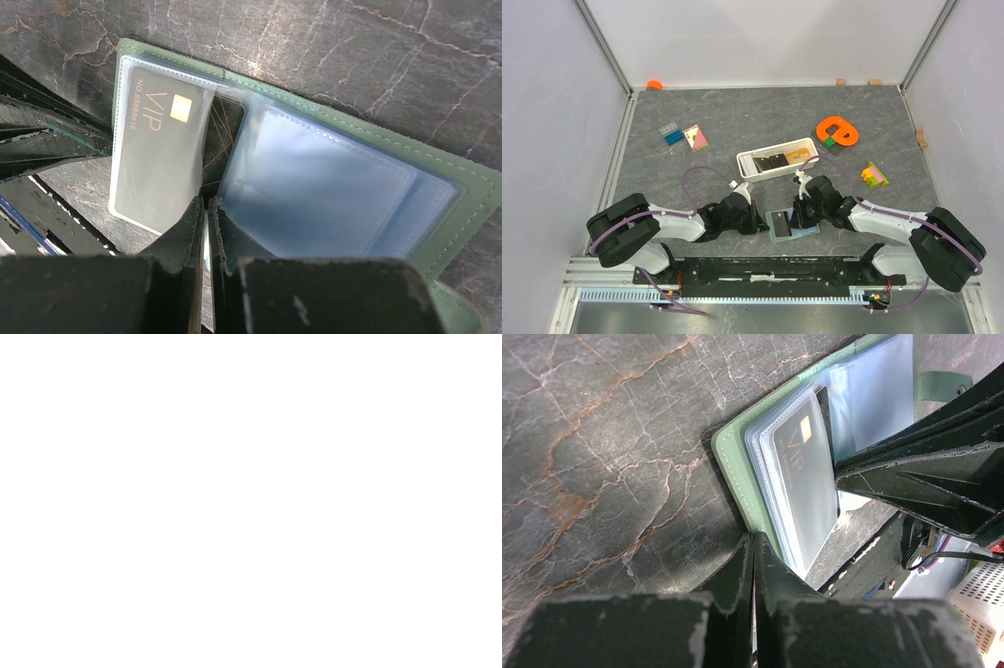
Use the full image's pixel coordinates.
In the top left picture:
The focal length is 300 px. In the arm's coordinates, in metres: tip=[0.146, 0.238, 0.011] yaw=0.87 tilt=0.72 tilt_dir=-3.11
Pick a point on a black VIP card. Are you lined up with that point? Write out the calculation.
Black VIP card: pixel (156, 153)
Where the gripper would land, going straight down: (212, 195)
Offset right in the picture ≈ -0.025 m
Offset up in the picture ≈ 0.022 m
Picture right, in the arm's axes = (cos(yaw), sin(yaw)) = (cos(0.87), sin(0.87)) = (0.645, 0.764)
Picture up, in the arm's axes = (-sin(yaw), cos(yaw)) = (-0.764, 0.645)
Move = offset right × picture right + offset up × picture up = -0.025 × (0.645, 0.764) + 0.022 × (-0.764, 0.645) = (-0.033, -0.005) m
Goal = tip + move = (0.146, 0.238) + (-0.033, -0.005) = (0.113, 0.233) m
Length of the move = √((-0.033)² + (-0.005)²) = 0.033 m
Lined up (within 0.02 m)? 0.033 ≥ 0.02, so no
